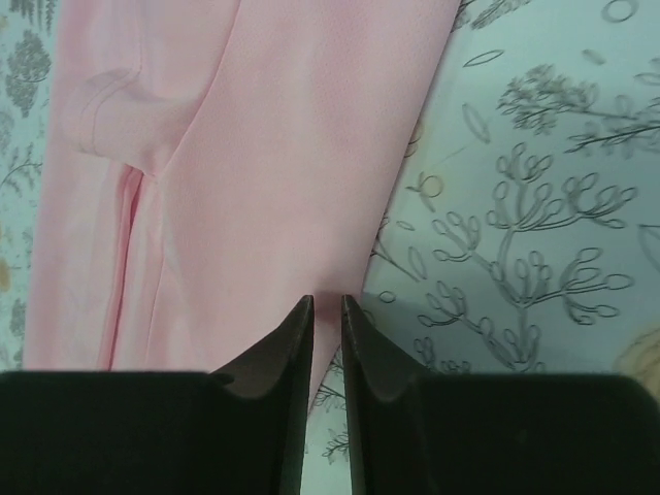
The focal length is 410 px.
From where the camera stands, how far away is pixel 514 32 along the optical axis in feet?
0.373

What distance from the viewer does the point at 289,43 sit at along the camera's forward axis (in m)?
0.150

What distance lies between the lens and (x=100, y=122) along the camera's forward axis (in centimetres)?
20.2

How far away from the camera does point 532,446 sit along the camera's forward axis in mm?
30

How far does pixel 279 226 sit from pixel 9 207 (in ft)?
0.954

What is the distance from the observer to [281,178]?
0.530 ft

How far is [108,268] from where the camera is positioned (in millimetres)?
244

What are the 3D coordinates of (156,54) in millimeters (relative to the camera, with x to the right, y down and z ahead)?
(-84, -95, 193)

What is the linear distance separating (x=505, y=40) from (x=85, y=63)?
9.33 inches

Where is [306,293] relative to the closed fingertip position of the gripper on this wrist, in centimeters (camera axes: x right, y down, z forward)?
(-0.8, -0.3, 1.2)

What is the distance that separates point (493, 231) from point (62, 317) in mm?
294

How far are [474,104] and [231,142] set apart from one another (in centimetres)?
10.1

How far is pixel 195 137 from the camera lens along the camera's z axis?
183mm

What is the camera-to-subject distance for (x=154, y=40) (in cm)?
19.3

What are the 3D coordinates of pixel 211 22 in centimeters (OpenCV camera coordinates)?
(-5.0, -9.8, 17.1)

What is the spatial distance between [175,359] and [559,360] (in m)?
0.182

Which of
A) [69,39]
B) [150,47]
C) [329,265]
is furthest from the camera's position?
[69,39]

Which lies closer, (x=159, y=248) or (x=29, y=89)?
(x=159, y=248)

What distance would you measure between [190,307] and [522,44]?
0.574ft

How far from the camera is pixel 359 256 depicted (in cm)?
14.7

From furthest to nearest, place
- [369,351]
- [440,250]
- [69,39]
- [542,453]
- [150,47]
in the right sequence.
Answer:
[69,39] > [150,47] > [440,250] > [369,351] > [542,453]

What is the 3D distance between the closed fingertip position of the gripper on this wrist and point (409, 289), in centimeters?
3.1

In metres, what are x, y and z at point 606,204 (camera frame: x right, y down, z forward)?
(0.073, -0.012, 0.106)

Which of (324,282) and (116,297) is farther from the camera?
(116,297)

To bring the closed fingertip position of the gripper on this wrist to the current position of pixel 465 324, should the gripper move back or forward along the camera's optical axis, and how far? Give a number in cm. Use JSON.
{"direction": "back", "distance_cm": 2.0}

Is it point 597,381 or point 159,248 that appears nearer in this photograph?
point 597,381

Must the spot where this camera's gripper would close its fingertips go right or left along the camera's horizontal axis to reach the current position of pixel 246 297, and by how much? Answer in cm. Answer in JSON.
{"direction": "left", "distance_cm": 3.6}
